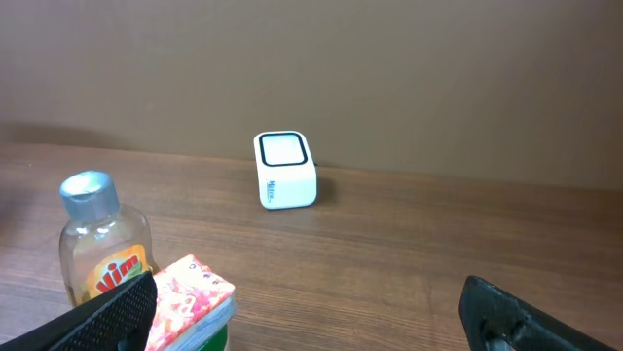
[INFO] axial distance tip to the yellow bottle: 10.3 centimetres
[INFO] the yellow bottle horizontal side vs hand: left
